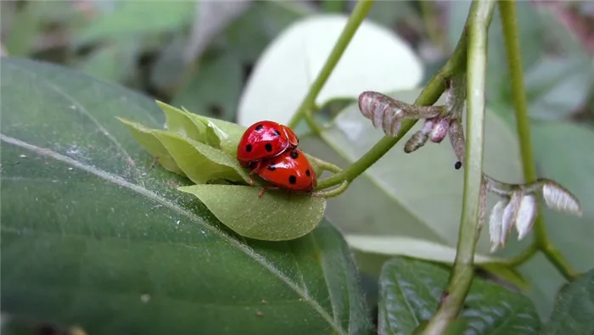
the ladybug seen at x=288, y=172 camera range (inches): 3
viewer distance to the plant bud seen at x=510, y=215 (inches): 3
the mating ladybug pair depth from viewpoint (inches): 3
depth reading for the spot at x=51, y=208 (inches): 3
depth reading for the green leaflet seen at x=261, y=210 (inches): 3
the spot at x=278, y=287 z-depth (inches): 3
